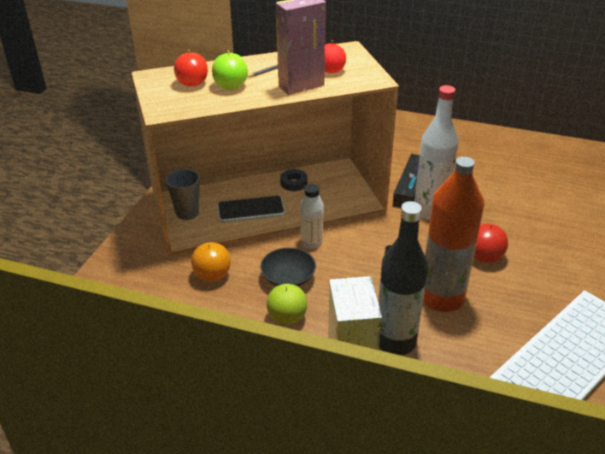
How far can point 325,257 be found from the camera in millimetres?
1414

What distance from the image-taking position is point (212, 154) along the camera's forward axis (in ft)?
5.129

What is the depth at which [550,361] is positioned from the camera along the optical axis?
3.855ft

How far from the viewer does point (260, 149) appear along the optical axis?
159.5 centimetres

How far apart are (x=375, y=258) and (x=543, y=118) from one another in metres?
0.692

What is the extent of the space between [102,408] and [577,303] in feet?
2.873

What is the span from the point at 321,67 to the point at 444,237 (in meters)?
0.409

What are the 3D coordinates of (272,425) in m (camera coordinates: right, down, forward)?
(-0.043, 0.284, 0.980)

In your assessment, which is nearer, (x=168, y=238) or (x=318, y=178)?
(x=168, y=238)

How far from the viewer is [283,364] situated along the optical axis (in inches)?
34.89

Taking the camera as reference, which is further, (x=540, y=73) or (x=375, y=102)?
(x=540, y=73)

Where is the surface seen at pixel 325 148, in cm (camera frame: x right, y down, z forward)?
(5.5, -19.0, 165.0)

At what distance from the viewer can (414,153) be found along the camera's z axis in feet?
5.645

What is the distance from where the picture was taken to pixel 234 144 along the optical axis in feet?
5.139

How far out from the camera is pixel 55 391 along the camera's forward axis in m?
1.120

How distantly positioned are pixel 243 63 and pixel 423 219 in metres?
0.526

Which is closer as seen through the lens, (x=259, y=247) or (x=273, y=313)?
(x=273, y=313)
